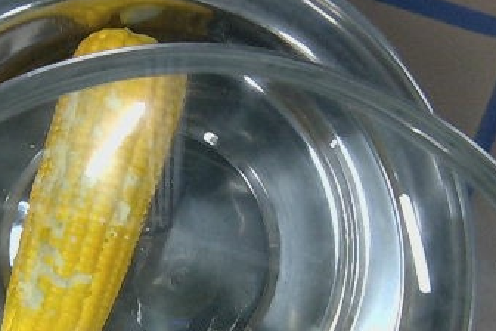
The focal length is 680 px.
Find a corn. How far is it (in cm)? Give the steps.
Position in the image: (109, 141)
Endpoints: (22, 234), (128, 267)
Size in the image = √((128 − 22)² + (267 − 234)²) = 111 px
Real size ≈ 4.6 cm
Distance = focal length × real size / size in the image = 680 × 4.6 / 111 = 28.2 cm
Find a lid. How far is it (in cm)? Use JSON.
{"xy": [300, 282], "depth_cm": 31.3}
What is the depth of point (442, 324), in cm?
24.1
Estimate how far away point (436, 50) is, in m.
0.348
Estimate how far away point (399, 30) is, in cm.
34.7
